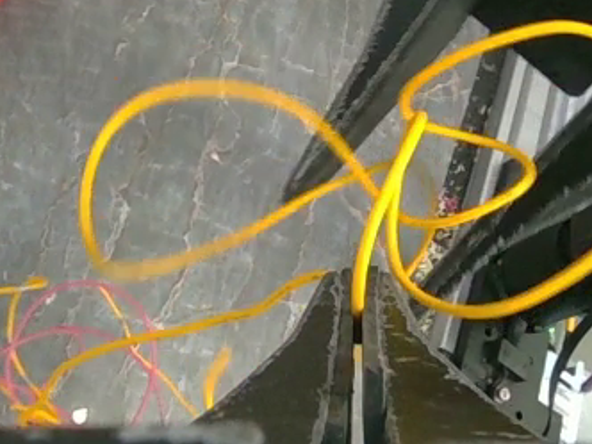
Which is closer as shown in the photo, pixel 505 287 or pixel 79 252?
pixel 79 252

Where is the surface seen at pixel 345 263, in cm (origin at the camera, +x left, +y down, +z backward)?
(-3.1, 2.5, -47.0)

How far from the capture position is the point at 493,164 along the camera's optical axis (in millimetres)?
572

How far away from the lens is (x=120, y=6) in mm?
441

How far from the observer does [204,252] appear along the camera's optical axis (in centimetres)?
42.0

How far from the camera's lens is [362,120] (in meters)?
0.166

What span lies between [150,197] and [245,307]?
0.078m

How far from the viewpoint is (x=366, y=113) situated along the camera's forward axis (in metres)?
0.165

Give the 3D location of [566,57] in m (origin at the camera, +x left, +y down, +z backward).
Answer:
(-0.070, -0.043, -0.193)

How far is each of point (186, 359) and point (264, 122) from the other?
0.153m

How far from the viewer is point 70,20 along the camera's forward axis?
0.420 m

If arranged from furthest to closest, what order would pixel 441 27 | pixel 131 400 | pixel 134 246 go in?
1. pixel 134 246
2. pixel 131 400
3. pixel 441 27

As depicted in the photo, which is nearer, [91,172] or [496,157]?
[91,172]

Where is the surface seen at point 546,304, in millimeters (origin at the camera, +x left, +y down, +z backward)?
(-166, 54, -498)

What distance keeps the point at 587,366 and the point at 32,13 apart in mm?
437

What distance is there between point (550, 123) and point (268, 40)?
0.892 feet

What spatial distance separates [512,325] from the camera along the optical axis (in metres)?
0.508

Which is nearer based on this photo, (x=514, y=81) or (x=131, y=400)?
(x=131, y=400)

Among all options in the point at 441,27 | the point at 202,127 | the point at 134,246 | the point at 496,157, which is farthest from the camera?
the point at 496,157

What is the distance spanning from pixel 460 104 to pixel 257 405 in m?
0.521

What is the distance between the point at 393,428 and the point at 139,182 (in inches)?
13.84

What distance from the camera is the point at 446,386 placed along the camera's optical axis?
3.53 inches

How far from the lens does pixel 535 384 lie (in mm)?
512
